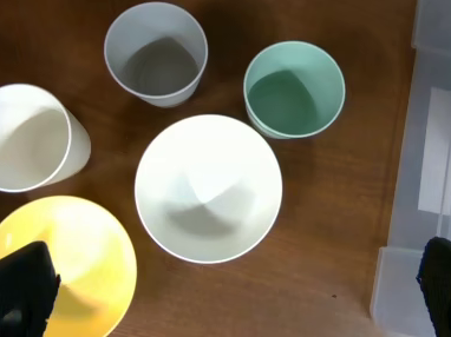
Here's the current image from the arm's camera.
Side to side, the width of the white bowl at pixel <208, 176> is about 4.7 in.
